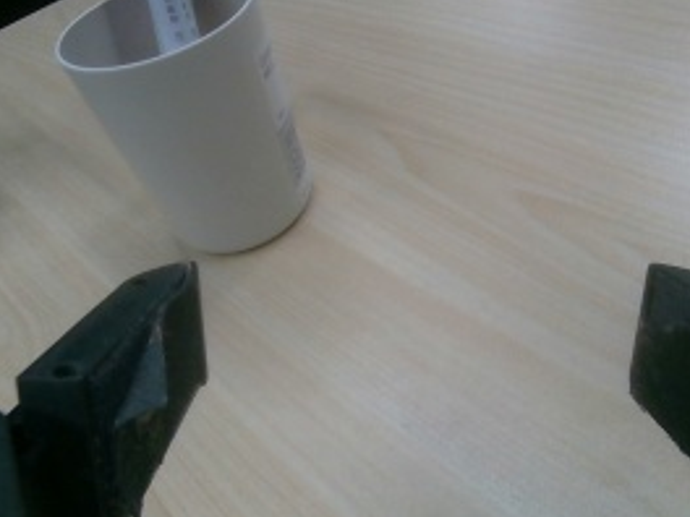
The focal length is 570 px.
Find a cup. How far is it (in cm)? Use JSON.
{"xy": [192, 103], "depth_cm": 19.9}
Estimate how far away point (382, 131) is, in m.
0.30
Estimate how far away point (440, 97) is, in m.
0.31
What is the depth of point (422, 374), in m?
0.20
